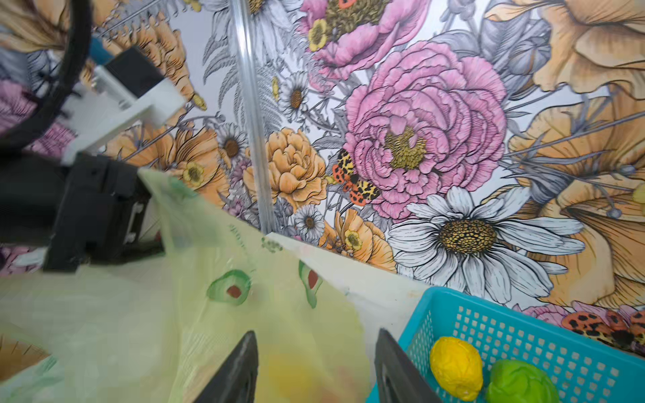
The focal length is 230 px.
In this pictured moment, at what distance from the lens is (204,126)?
64.3 centimetres

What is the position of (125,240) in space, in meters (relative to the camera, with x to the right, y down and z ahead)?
(-0.137, 0.018, 0.162)

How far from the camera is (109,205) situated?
142 mm

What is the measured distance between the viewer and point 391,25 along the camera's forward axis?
465mm

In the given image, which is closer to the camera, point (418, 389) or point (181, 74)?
point (418, 389)

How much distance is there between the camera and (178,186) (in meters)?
0.19

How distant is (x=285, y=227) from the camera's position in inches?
34.19

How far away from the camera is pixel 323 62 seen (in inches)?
22.68

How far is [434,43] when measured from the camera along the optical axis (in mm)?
432

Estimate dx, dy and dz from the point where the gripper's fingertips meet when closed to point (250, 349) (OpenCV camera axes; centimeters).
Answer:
(-2.2, -0.5, -1.4)

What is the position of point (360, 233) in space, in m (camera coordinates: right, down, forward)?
(0.130, 0.056, 0.666)

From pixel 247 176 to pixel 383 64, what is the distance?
1.705 ft

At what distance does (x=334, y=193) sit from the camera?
2.231ft

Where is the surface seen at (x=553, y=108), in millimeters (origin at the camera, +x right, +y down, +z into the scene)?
(384, -159, 365)

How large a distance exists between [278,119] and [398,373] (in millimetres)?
744

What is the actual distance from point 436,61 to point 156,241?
1.754 feet

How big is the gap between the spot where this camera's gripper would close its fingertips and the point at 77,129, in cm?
21.5

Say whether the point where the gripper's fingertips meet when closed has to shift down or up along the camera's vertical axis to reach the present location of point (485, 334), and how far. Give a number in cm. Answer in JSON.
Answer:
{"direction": "down", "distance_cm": 12.5}

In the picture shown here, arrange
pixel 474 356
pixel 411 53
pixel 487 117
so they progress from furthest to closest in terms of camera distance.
pixel 411 53 > pixel 487 117 > pixel 474 356

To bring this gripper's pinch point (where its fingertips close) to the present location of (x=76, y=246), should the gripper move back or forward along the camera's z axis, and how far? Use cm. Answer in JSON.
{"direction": "forward", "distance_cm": 4.0}

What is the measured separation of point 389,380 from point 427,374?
37.0 centimetres

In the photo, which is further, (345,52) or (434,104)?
(345,52)

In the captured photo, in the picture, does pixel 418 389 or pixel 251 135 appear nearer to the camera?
pixel 418 389

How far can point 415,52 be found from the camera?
45.6 centimetres

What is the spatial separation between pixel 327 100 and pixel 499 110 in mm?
375

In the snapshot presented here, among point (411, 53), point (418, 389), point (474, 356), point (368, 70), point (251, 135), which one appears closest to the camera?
point (418, 389)

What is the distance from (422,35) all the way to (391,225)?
0.39 m
